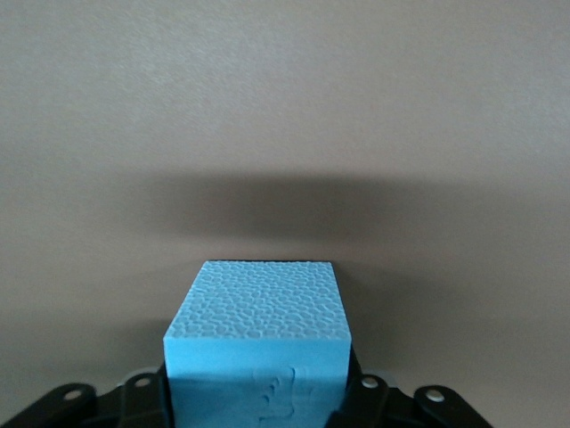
wrist cam: the blue block at (256, 342) above or below the jaws' center line, how far
[centimeters] Roughly is fine. Count down as positive.
-3
